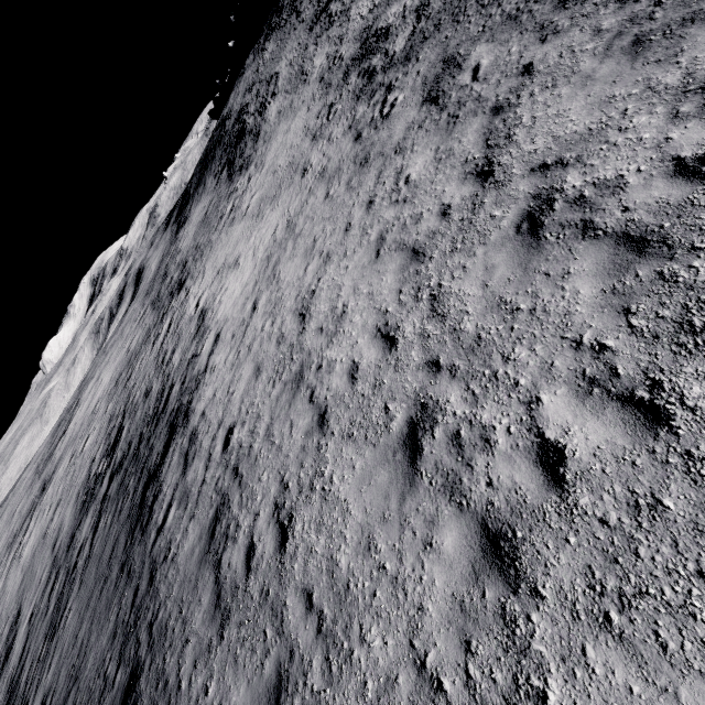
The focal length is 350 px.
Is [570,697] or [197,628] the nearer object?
[570,697]

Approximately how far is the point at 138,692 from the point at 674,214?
13.0 metres

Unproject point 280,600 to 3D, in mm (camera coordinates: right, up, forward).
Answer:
(-1183, -4074, 5781)

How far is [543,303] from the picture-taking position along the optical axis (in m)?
4.99

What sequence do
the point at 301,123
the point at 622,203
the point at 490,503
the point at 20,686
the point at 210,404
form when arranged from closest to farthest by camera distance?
the point at 490,503 → the point at 622,203 → the point at 210,404 → the point at 20,686 → the point at 301,123

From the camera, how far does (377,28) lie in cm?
2130

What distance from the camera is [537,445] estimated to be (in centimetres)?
414

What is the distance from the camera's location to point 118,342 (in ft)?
146

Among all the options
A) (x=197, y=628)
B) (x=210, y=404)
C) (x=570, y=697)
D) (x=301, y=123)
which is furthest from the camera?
(x=301, y=123)

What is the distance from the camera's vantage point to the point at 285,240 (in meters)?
15.2

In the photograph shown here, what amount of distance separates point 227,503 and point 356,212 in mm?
9164

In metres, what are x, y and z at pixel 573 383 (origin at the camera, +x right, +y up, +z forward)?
(2.63, -0.37, 4.20)

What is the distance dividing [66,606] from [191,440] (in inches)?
388

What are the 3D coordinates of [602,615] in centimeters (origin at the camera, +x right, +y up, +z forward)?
(220, -231, 310)

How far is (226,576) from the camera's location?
7.14 metres

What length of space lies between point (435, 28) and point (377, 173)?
836 cm

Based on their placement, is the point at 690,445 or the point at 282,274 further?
the point at 282,274

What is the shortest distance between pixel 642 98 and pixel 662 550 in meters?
6.48

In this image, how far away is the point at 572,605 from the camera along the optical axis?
3.27 meters

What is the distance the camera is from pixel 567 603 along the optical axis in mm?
3295

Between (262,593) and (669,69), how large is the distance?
35.3 feet

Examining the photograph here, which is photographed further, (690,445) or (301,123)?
(301,123)

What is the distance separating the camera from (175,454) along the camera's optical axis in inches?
488
